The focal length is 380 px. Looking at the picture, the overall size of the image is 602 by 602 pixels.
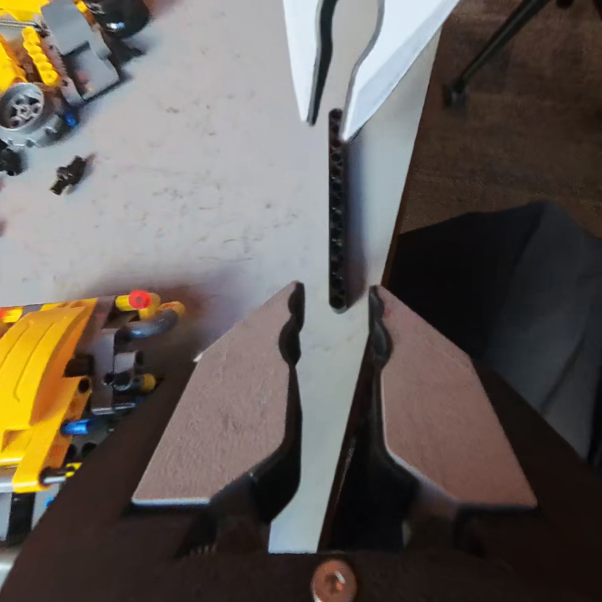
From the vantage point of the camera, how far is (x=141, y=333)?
0.159 metres

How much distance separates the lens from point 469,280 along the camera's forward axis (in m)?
0.268

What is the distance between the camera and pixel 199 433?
0.077 m

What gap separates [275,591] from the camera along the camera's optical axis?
4.8 centimetres

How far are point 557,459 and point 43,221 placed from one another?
0.254 m

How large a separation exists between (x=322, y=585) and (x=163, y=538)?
26 mm

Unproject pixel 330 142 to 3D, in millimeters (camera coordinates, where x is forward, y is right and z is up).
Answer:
(190, 17, 77)

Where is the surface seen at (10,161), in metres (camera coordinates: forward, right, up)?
(0.235, -0.159, 0.077)

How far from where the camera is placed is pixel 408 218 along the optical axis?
908 millimetres

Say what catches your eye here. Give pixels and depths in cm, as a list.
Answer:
- tabletop (200, 185): 20.7 cm

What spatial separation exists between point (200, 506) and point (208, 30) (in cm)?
26.3

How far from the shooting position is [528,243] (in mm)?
263

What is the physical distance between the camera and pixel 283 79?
0.215 metres

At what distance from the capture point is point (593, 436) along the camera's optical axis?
0.653 ft
